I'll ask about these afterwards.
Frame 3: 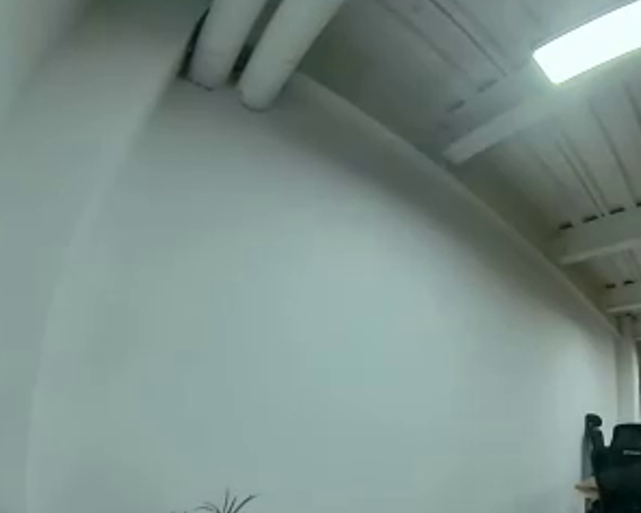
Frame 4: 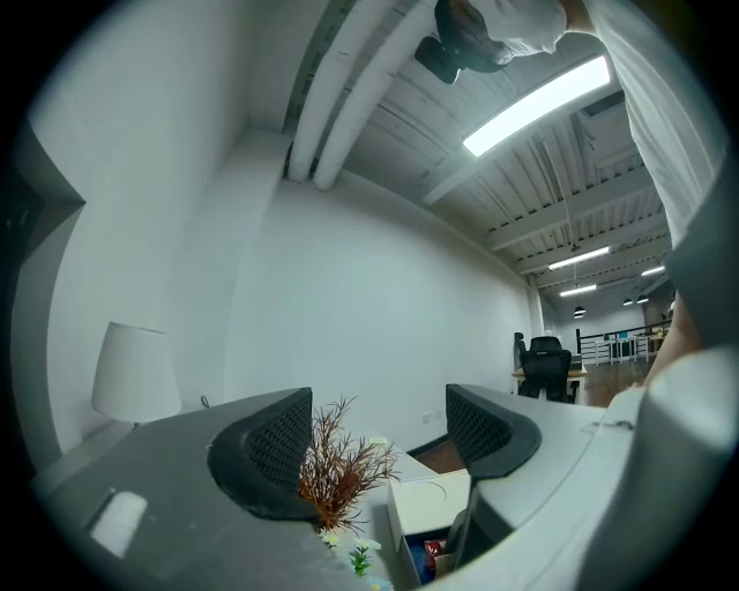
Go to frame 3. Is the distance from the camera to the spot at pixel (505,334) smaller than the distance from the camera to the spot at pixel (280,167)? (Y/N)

N

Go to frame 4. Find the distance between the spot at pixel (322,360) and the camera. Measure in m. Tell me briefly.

1.09m, roughly.

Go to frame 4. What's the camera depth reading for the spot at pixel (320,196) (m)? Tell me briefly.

Somewhere near 1.30m.

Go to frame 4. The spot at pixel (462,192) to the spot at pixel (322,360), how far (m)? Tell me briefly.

About 2.35m, straight-line.

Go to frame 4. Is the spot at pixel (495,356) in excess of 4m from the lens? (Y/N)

N

